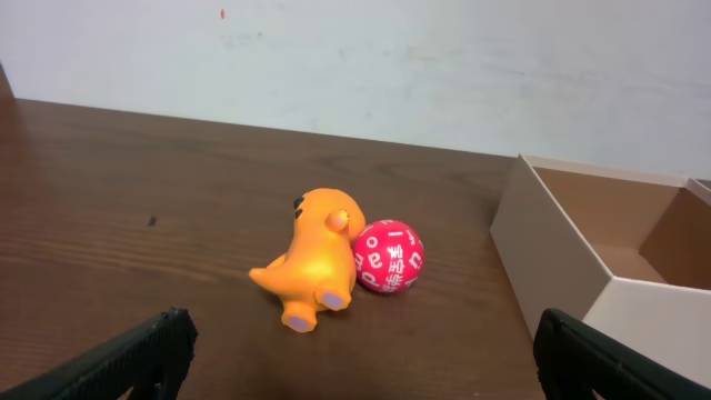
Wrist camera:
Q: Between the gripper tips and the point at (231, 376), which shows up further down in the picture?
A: the point at (231, 376)
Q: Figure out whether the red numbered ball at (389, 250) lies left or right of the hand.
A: right
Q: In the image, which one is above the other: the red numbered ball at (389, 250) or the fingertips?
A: the red numbered ball at (389, 250)
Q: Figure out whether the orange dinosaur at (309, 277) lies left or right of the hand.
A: left
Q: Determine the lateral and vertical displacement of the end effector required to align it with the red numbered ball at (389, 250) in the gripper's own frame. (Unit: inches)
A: 1.0 right and 3.6 down
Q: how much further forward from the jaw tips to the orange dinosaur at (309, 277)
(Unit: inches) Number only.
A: 5.2
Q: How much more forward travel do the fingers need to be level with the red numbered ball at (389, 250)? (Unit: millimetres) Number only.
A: 174
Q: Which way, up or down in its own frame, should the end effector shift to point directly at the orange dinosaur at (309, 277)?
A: down
